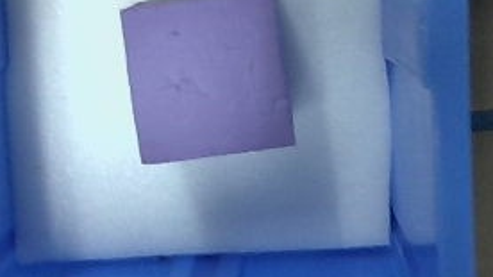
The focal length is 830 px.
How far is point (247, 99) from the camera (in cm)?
31.3
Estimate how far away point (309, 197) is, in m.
0.376
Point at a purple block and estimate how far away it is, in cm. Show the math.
Location: (202, 54)
Opposite edges: (131, 85), (283, 65)
Span in the image = √((283 − 131)² + (85 − 65)²) = 153 px
Physical span ≈ 5.8 cm
Distance = focal length × physical span ÷ span in the image = 830 × 5.8 ÷ 153 = 31.5 cm
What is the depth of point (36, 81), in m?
0.369
